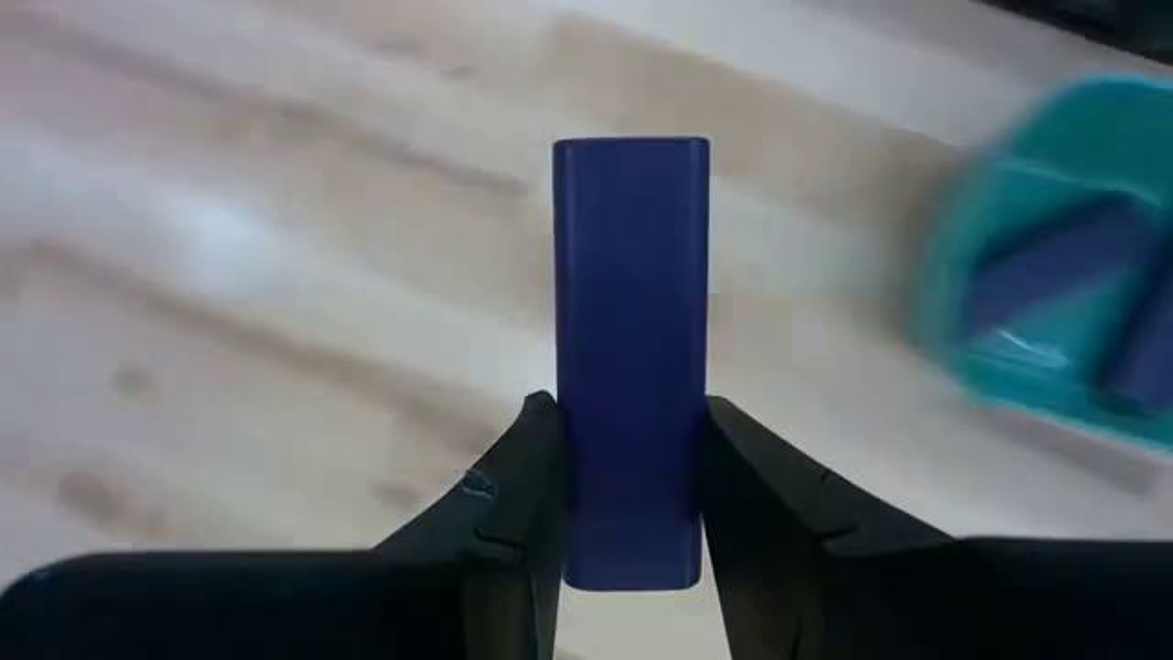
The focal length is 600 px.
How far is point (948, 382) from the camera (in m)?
0.24
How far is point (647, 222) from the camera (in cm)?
9.0
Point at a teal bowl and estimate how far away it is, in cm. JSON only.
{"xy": [1089, 149], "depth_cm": 20.8}
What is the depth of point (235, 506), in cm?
28.7
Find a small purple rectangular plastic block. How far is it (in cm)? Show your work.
Position in the image: (1102, 239)
Edges: (1036, 236), (1063, 294)
Size in the image = √((1063 − 1036)² + (294 − 236)²) = 64 px
Physical size ≈ 2.4 cm
Depth = focal length × physical size ÷ size in the image = 600 × 2.4 ÷ 64 = 22.5 cm
